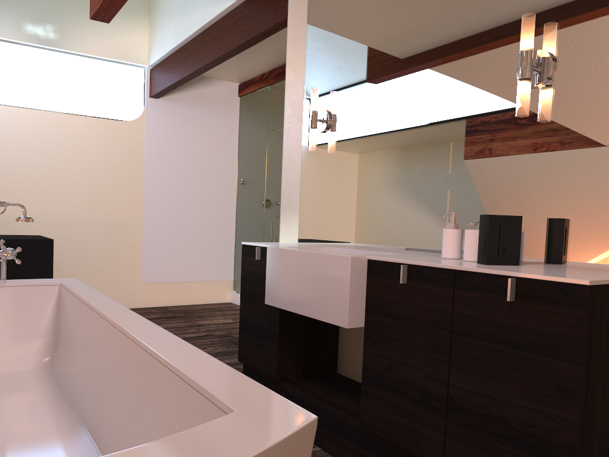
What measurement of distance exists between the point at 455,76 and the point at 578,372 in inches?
50.0

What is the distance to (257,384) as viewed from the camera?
3.31 feet

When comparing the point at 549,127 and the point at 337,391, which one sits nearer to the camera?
the point at 549,127

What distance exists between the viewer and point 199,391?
3.27 ft

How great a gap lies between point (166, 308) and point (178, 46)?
262 centimetres

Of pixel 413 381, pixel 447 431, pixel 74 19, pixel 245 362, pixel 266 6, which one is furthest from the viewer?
pixel 74 19

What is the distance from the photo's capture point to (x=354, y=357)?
2629 mm

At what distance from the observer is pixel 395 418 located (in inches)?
72.9

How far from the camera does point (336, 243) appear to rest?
271 centimetres

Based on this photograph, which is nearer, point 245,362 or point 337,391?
point 337,391

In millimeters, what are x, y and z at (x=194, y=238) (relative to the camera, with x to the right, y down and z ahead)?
(-1214, -118, 5831)

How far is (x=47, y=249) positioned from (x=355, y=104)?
2.71 m

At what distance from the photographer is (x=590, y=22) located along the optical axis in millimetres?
1654

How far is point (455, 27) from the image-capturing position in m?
2.10

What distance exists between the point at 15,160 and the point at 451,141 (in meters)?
4.26

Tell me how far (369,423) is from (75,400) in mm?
1068

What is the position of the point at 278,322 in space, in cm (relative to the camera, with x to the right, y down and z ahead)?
(-13, 34, 250)

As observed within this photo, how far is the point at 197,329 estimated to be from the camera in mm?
4570

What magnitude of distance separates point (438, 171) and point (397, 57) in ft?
1.97

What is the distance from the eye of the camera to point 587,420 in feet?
4.34

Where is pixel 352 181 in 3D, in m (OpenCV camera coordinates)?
(0.24, -0.34, 2.61)

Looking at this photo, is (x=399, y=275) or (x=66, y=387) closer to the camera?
(x=399, y=275)

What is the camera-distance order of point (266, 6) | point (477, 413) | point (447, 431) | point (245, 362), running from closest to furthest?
point (477, 413) → point (447, 431) → point (245, 362) → point (266, 6)
